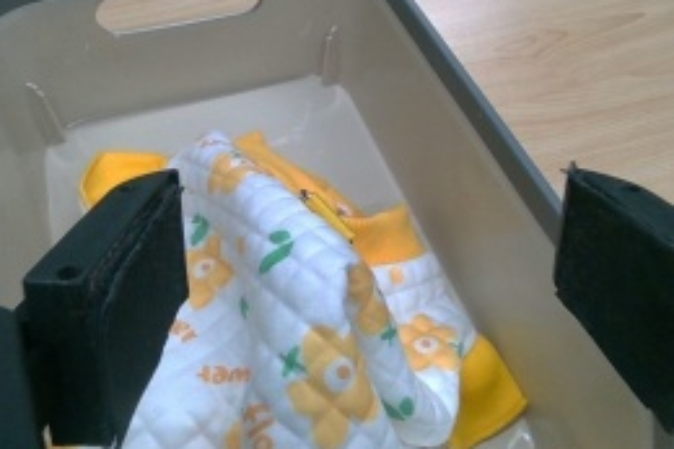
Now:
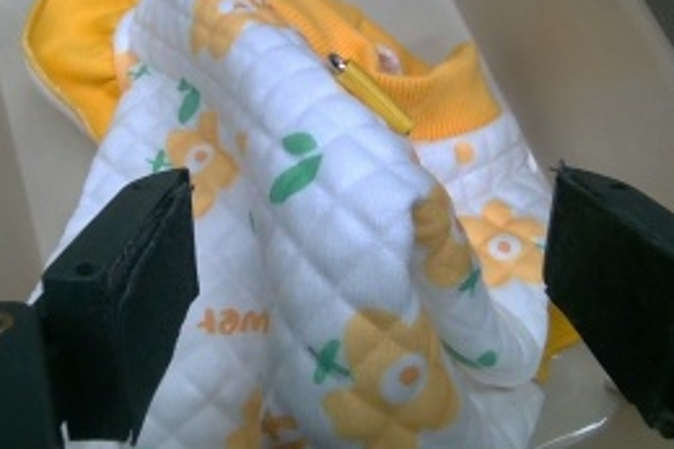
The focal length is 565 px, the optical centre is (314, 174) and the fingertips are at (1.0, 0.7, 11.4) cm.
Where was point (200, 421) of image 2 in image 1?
[193, 447]
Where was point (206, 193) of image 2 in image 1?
[206, 292]
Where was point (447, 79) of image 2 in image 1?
[384, 223]
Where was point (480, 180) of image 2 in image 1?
[410, 298]
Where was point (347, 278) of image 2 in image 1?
[307, 308]
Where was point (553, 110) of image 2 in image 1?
[465, 256]
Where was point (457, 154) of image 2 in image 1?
[391, 276]
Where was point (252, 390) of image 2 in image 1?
[233, 423]
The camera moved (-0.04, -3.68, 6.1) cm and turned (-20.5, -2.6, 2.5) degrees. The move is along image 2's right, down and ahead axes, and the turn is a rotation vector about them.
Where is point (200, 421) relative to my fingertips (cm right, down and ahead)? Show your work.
In image 1: (193, 447)
Lens distortion: small
With the camera's turn undone = (193, 447) rotated by (20.5, 2.6, -2.5) degrees = (237, 229)
Disparity in y = 229 - 421 = -192 px
Pixels from centre = 229 - 174 = 55 px
Depth = (focal length * move down - pixels from centre * move ahead) / disparity = (565 * (-3.68) - 55 * 6.1) / (-192) = (-2079.2 - 335.5) / (-192) = -2414.7 / (-192) = 12.6 cm
Right of the camera = (x - centre x) * depth / focal length = (200 - 314) * 12.6 / 565 = -2.5 cm
Down from the camera = (y - centre y) * depth / focal length = (421 - 174) * 12.6 / 565 = 5.5 cm
Offset = (right, down, depth) - fingertips = (-2.5, 5.5, 12.6) - (1.0, 0.7, 11.4) = (-3.5, 4.8, 1.2) cm
Would the fingertips close on that exact spot? no
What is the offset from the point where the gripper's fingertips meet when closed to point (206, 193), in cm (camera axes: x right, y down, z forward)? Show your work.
In image 1: (206, 292)
Lens distortion: small
With the camera's turn undone = (206, 292) rotated by (20.5, 2.6, -2.5) degrees = (234, 91)
Disparity in y = 91 - 193 = -102 px
Pixels from centre = 91 - 174 = -83 px
Depth = (focal length * move down - pixels from centre * move ahead) / disparity = (565 * (-3.68) - (-83) * 6.1) / (-102) = (-2079.2 - (-506.3)) / (-102) = -1572.9 / (-102) = 15.4 cm
Right of the camera = (x - centre x) * depth / focal length = (206 - 314) * 15.4 / 565 = -2.9 cm
Down from the camera = (y - centre y) * depth / focal length = (193 - 174) * 15.4 / 565 = 0.5 cm
Offset = (right, down, depth) - fingertips = (-2.9, 0.5, 15.4) - (1.0, 0.7, 11.4) = (-3.9, -0.2, 4.0) cm
Would the fingertips close on that exact spot? no
